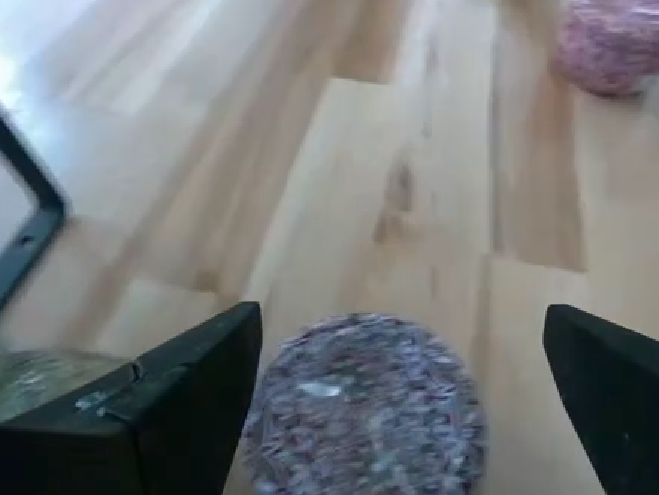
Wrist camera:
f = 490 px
> From the camera, how far is the small round purple-patterned holder seen at column 366, row 412?
4.4 inches
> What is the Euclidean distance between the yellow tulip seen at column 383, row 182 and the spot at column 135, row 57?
not in this picture
